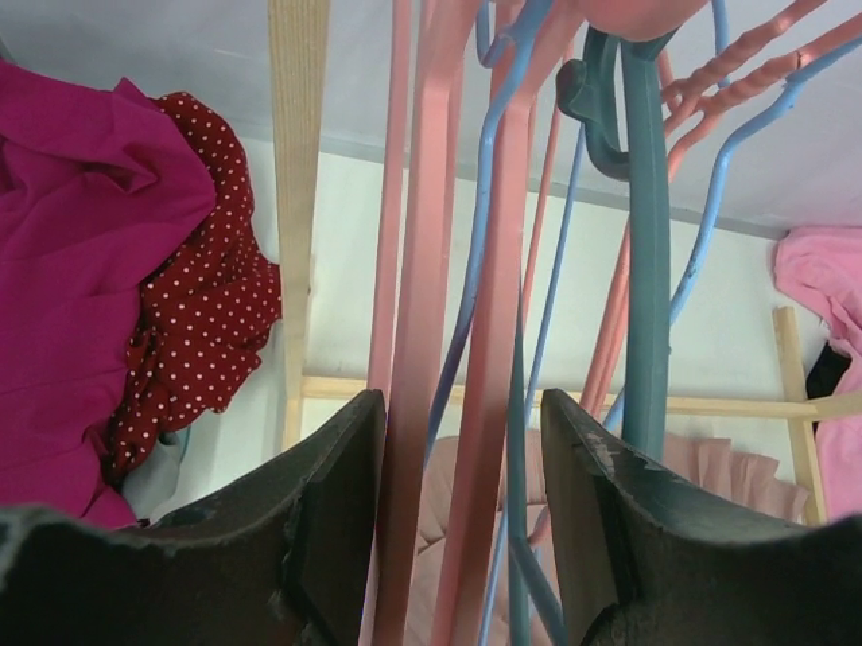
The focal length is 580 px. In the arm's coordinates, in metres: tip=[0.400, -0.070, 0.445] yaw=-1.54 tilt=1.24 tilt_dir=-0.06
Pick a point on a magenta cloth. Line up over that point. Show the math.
Magenta cloth: pixel (54, 189)
Spot straight below the gripper: (462, 398)
Error right in the image ≈ -0.236 m
Error up in the image ≈ 0.210 m
Image right, in the arm's axes = (cos(yaw), sin(yaw)) = (cos(-1.54), sin(-1.54)) = (0.031, -1.000)
Image up, in the arm's axes = (-sin(yaw), cos(yaw)) = (1.000, 0.031)
Move = error right × image right + error up × image up = -0.236 × (0.031, -1.000) + 0.210 × (1.000, 0.031) = (0.203, 0.243) m
Goal = tip + move = (0.400, -0.070) + (0.203, 0.243) = (0.603, 0.173) m
Length of the move = √(0.203² + 0.243²) = 0.317 m
Lined up before the move (within 0.02 m)? 0.317 ≥ 0.02, so no
